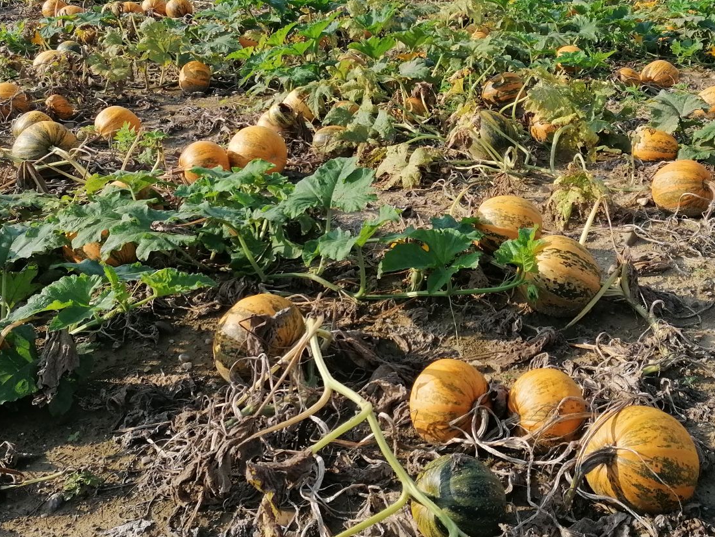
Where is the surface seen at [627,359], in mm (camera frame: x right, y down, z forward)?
(1056, 354, 3043)

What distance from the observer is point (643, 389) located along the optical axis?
2927 mm

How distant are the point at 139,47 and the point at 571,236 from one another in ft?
13.8

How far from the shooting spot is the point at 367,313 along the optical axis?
11.7 feet

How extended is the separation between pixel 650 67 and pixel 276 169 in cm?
350

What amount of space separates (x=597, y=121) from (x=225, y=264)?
2.53m

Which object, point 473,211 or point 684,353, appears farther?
point 473,211

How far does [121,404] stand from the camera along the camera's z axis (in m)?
3.16

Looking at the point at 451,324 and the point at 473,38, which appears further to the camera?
the point at 473,38

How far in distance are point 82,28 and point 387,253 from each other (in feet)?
17.5

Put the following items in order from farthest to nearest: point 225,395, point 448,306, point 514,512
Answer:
point 448,306 > point 225,395 > point 514,512

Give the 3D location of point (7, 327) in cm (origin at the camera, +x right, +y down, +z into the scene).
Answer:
(-120, 19, 291)

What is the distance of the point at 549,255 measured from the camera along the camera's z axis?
11.1ft

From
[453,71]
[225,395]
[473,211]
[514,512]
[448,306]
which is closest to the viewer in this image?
[514,512]

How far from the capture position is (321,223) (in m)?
3.92

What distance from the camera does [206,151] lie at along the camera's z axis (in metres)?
4.55

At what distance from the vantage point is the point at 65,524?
270 cm

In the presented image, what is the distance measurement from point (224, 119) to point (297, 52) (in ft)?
2.41

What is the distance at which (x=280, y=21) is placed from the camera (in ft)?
24.3

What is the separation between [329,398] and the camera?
272 centimetres

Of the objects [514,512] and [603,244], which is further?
[603,244]

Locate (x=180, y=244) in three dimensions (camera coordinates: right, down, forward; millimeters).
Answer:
(-787, -115, 3668)

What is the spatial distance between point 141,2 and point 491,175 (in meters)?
5.62
